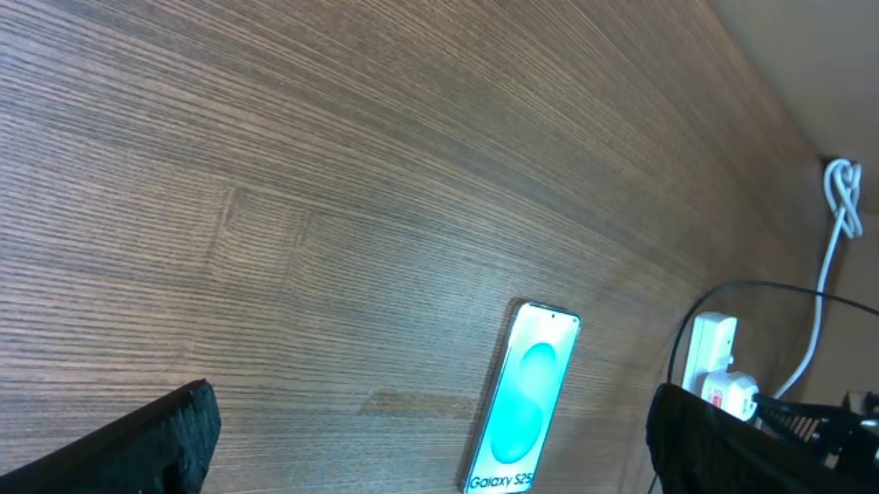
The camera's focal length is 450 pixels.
Prompt: Are the gripper fingertips closer than 10 cm to the phone @ (x=544, y=327)? Answer in JSON.
Response: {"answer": false}

